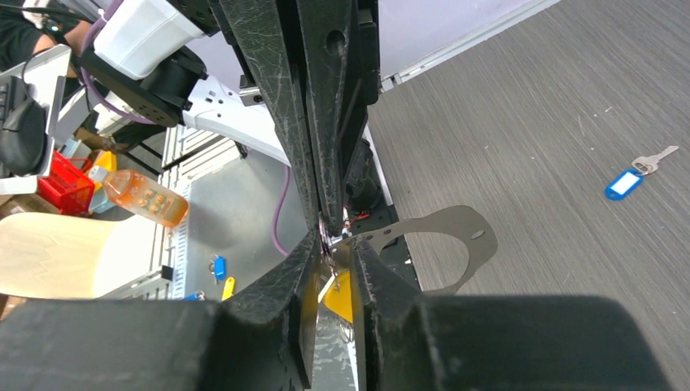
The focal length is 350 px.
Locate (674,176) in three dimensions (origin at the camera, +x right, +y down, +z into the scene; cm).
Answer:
(40.4, -2.8, 42.1)

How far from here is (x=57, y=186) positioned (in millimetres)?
2456

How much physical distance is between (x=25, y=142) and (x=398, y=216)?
509mm

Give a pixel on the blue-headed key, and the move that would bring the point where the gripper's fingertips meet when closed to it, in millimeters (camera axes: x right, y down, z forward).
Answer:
(625,185), offset (360, -36, 287)

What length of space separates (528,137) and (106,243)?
67.66 inches

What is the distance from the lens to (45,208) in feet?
7.797

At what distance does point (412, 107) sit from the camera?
0.653m

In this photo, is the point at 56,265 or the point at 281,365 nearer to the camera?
the point at 281,365

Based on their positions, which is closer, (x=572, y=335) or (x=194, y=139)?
(x=572, y=335)

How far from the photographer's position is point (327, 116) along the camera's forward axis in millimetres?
140

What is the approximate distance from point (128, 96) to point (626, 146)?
633mm

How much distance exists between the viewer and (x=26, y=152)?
1.397 feet

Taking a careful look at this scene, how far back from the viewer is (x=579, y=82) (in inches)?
20.70

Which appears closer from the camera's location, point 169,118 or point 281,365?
point 281,365

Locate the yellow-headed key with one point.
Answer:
[338, 295]

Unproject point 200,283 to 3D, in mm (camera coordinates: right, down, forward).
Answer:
(-280, 168, 701)

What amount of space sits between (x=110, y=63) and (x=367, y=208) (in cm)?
39.4

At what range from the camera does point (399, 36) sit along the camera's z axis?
700mm

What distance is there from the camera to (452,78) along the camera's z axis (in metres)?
0.639
